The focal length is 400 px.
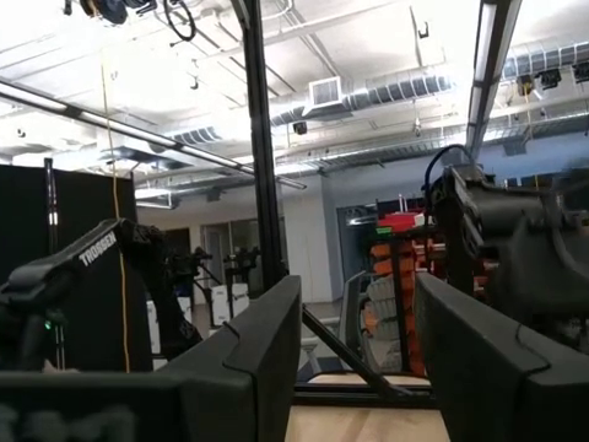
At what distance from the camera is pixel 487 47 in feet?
7.719

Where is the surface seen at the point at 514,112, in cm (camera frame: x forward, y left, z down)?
(399.8, -229.0, -112.8)

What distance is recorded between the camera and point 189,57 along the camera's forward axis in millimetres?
3307

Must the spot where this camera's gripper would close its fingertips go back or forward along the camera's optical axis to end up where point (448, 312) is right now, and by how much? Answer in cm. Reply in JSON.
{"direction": "back", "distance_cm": 2.8}

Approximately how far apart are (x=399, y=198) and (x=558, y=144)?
1.889 m

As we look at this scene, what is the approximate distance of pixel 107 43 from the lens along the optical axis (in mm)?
3081

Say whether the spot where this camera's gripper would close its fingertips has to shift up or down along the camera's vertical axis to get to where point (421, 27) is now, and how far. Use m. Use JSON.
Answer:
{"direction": "up", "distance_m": 1.561}

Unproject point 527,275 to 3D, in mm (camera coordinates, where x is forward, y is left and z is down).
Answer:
(286, -173, 41)

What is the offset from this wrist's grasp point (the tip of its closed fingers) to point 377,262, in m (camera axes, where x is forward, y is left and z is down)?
(2.641, -0.563, 0.268)

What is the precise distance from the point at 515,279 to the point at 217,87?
150.74 inches

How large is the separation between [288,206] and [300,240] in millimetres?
483

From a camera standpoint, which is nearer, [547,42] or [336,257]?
[547,42]

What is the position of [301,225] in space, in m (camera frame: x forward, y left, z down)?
(5.350, -0.099, 0.059)

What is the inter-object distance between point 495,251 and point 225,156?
4871mm

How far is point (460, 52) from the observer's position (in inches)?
136.64

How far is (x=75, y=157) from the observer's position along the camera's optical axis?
4323 mm

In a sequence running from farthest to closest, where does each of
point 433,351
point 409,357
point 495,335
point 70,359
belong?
point 409,357 > point 70,359 > point 433,351 > point 495,335

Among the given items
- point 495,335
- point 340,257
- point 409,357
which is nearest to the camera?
point 495,335

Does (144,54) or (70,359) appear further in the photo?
(144,54)

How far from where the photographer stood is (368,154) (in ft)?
16.418

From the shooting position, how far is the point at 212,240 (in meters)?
5.143

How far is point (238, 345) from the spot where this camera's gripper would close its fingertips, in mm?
49

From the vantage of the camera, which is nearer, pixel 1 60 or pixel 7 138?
pixel 1 60

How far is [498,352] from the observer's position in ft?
0.204

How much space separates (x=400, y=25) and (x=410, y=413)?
3154mm

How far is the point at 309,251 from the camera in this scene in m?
5.252

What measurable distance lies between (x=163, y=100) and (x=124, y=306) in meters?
2.204
